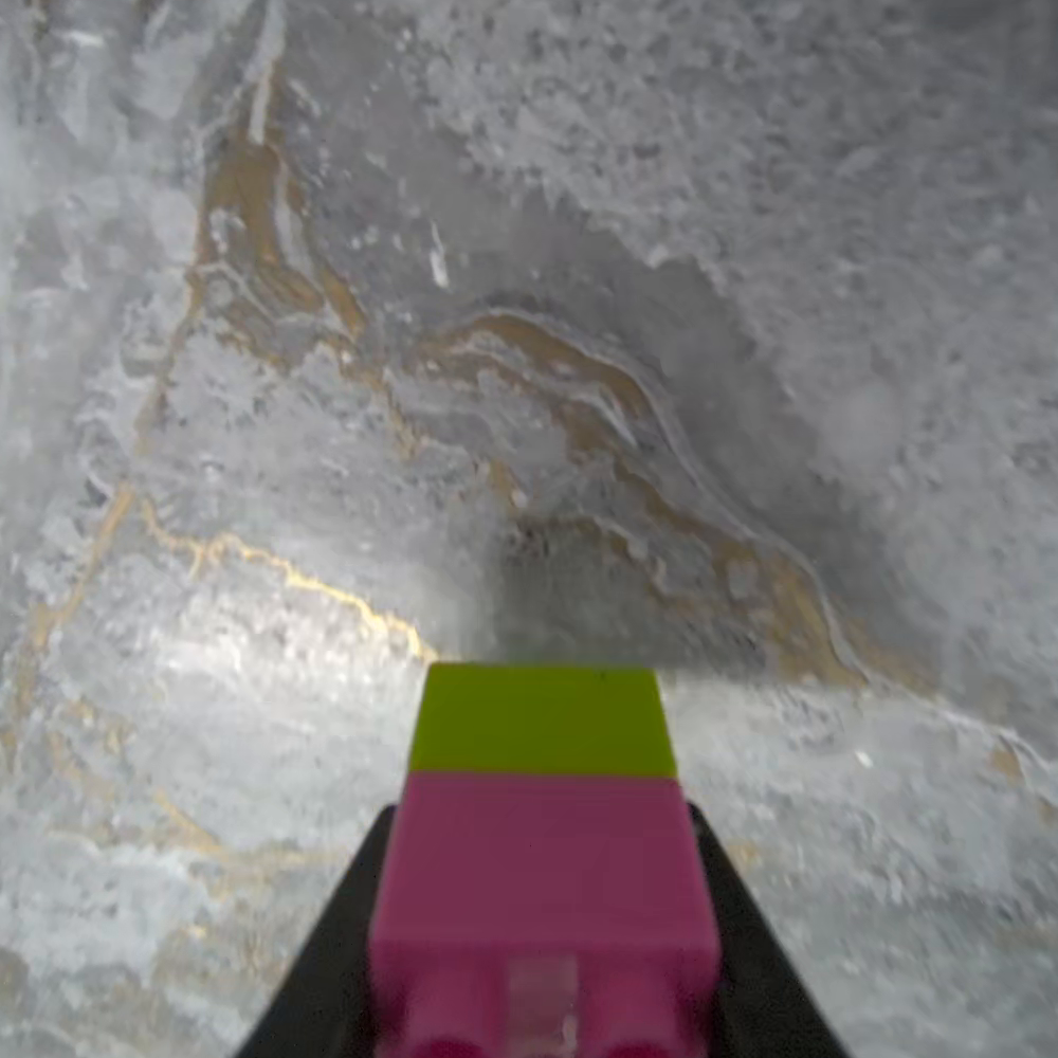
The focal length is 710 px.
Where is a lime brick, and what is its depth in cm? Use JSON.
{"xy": [515, 723], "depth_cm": 8.9}
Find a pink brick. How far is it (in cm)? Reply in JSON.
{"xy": [544, 920], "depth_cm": 6.9}
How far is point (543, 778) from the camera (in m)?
0.082
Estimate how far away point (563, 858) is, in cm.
7.4
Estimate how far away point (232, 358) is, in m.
0.106
